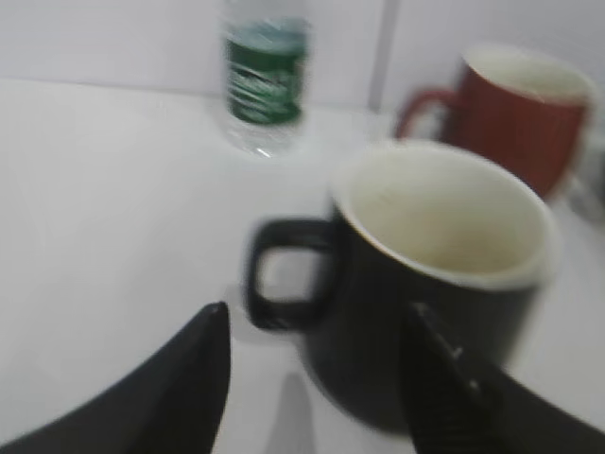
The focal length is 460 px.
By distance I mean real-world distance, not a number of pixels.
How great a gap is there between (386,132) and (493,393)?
338 millimetres

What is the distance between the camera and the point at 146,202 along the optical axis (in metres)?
0.29

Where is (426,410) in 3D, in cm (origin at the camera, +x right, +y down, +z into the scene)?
(2.5, 4.1, 9.6)

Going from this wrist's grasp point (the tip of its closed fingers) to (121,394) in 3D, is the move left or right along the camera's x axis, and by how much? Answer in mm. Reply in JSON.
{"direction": "left", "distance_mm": 32}

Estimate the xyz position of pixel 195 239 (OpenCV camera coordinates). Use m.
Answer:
(-0.062, 0.017, 0.269)

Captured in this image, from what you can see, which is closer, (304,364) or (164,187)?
(304,364)

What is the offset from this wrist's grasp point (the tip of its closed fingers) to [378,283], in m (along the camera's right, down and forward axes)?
(0.022, -0.012, 0.033)

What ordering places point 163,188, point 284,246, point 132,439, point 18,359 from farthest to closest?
point 163,188
point 18,359
point 284,246
point 132,439

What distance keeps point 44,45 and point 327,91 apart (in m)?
0.24

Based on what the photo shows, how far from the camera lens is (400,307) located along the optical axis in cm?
15.2

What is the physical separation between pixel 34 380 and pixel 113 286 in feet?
0.18

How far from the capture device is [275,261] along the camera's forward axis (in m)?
0.26

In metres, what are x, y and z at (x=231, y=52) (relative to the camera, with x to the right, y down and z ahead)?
(-0.048, -0.105, 0.310)

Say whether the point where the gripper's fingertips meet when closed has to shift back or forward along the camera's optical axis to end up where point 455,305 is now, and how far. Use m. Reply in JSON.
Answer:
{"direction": "forward", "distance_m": 0.026}

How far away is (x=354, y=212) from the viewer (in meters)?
0.20

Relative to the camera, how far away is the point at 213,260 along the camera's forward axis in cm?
25.7

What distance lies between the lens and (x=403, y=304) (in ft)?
0.49

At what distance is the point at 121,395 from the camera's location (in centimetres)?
7.6

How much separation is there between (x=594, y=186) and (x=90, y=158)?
372 millimetres

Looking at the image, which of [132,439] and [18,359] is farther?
[18,359]

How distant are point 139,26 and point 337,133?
7.13 inches

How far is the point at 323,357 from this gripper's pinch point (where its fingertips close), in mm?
79

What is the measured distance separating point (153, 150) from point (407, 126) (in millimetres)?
181

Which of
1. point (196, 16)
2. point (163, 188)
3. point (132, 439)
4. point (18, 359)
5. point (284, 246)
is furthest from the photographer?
point (196, 16)

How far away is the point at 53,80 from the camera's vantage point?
0.41 metres

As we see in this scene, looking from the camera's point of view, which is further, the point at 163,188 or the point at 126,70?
the point at 126,70

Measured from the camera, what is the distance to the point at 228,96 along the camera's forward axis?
0.33 meters
